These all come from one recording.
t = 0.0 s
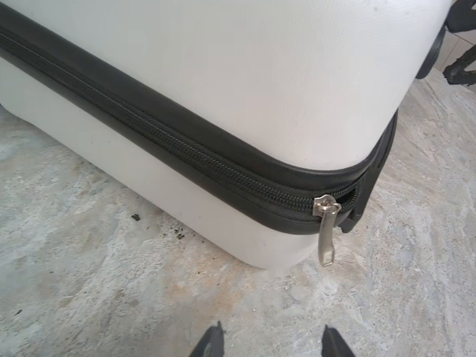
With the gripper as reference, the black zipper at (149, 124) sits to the left.
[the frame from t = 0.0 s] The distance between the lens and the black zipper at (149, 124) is 14 centimeters.
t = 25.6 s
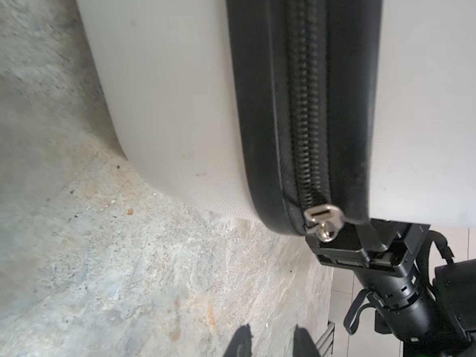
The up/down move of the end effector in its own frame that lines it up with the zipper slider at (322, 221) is 4 centimeters up.
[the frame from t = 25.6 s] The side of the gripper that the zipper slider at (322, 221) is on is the right.
